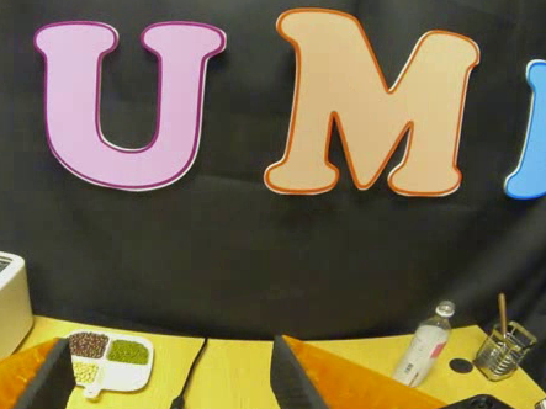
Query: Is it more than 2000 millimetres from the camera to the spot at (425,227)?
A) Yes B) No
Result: B) No
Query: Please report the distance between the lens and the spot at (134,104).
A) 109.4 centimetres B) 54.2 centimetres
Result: B) 54.2 centimetres
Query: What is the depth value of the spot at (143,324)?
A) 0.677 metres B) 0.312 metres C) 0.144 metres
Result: A) 0.677 metres
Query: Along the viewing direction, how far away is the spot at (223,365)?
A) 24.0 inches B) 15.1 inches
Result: A) 24.0 inches
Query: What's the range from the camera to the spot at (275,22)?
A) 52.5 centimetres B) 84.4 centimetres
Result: A) 52.5 centimetres
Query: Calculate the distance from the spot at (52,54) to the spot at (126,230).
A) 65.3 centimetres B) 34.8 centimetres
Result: B) 34.8 centimetres
